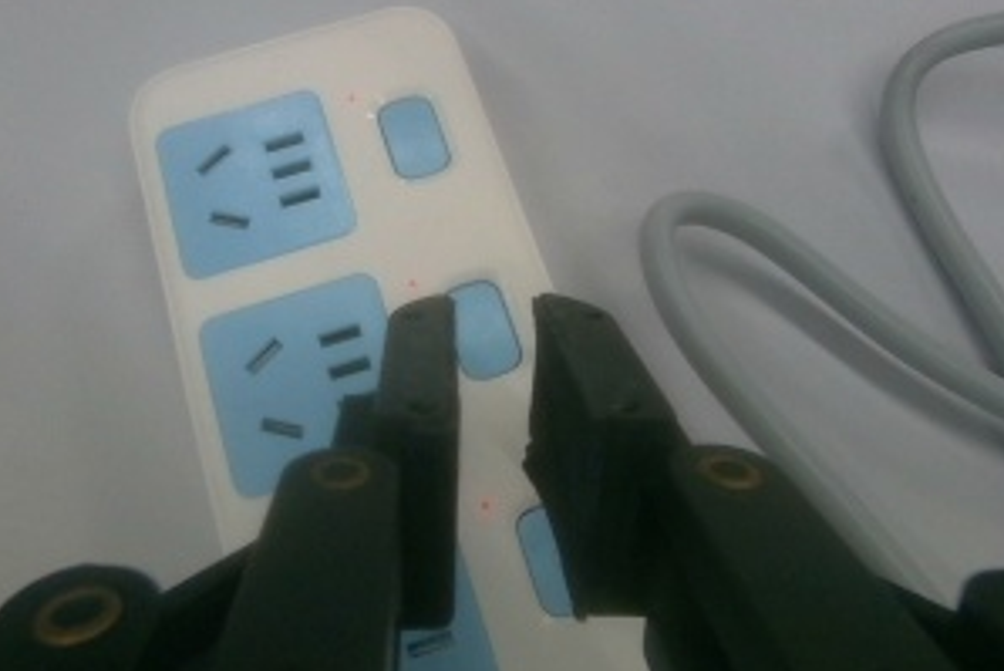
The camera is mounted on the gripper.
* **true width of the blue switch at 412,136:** 11 mm
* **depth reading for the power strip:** 143 mm
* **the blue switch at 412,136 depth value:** 147 mm
